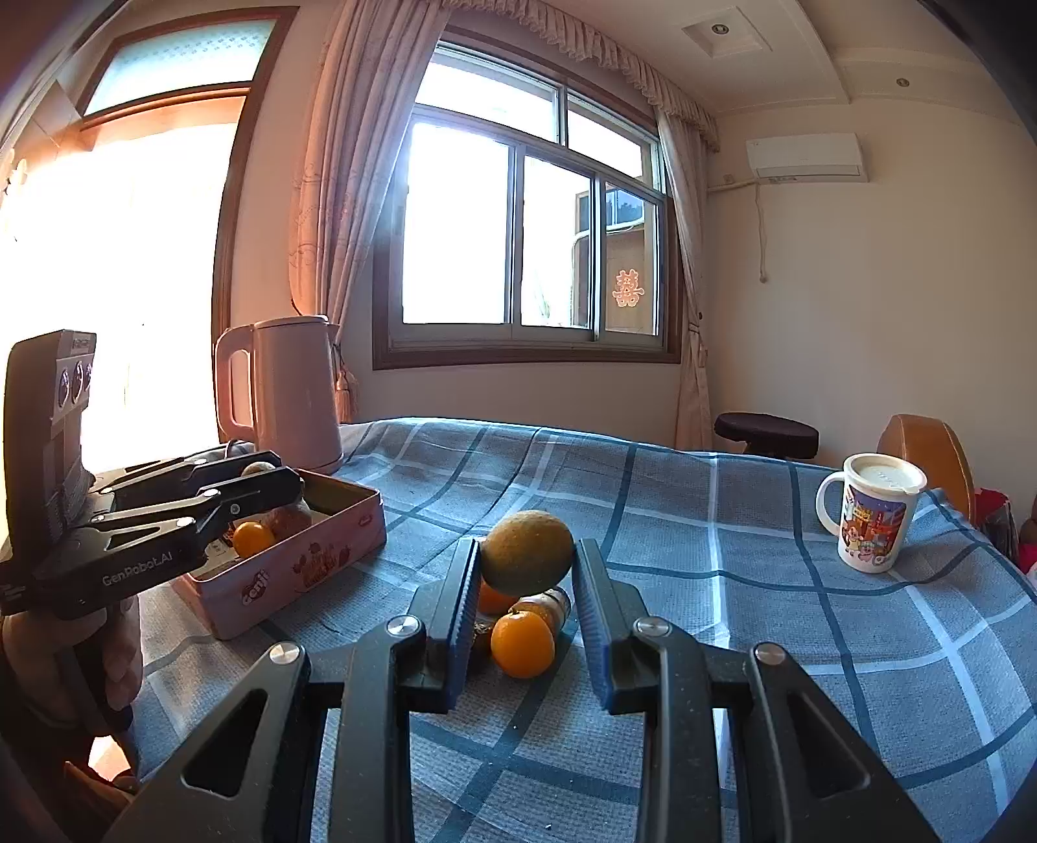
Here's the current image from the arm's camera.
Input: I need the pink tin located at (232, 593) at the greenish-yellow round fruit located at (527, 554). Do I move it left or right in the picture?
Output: Right
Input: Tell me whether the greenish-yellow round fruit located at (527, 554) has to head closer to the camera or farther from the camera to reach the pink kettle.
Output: Farther
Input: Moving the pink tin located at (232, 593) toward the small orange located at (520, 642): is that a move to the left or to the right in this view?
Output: Right
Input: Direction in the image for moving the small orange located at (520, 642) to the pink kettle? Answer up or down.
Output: Up
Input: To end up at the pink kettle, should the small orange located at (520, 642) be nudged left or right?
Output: Left
